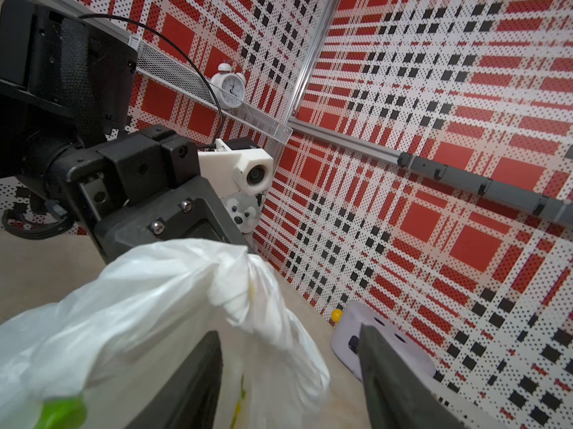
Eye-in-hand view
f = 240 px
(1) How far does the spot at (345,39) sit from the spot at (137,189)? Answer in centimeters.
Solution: 83.4 cm
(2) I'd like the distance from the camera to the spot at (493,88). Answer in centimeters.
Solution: 49.5 cm
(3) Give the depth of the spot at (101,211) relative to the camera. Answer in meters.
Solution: 0.136 m
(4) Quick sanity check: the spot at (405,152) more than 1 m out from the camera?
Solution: no
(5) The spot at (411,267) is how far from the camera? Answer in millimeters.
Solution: 581 mm
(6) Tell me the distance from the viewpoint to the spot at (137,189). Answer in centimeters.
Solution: 14.4 cm
